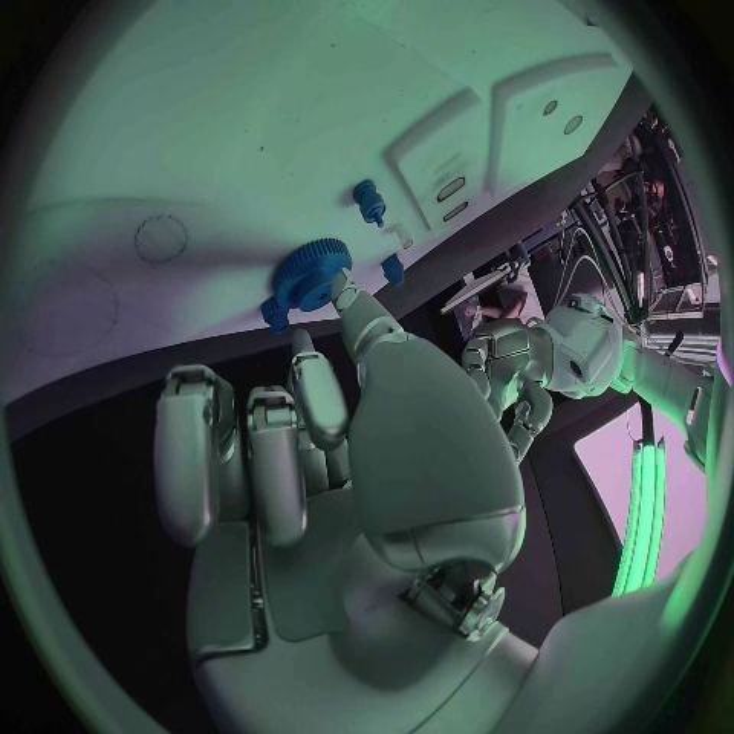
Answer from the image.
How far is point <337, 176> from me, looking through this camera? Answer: Depth: 83 millimeters.
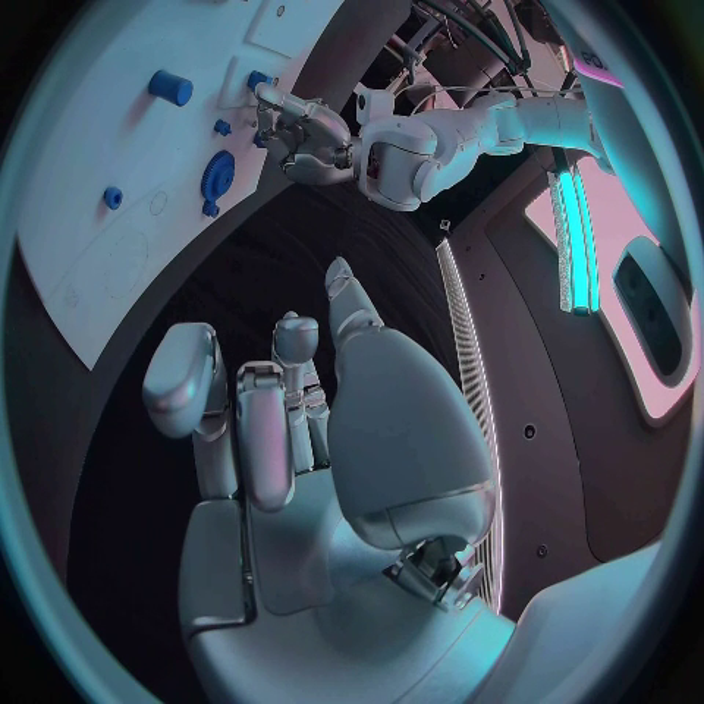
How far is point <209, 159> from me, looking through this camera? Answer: Depth: 166 millimeters.
